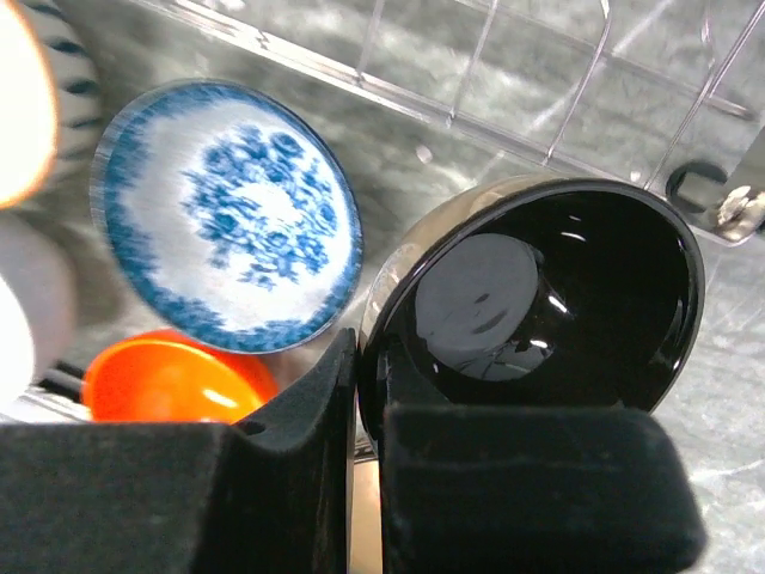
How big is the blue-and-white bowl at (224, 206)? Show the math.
Actual size ≈ 11.7 cm
Edge pixels: (165, 87), (294, 345)
Size in the image = √((294 − 165)² + (345 − 87)²) = 288 px
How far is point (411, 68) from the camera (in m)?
0.213
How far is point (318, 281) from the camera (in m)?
0.233
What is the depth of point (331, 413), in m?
0.081
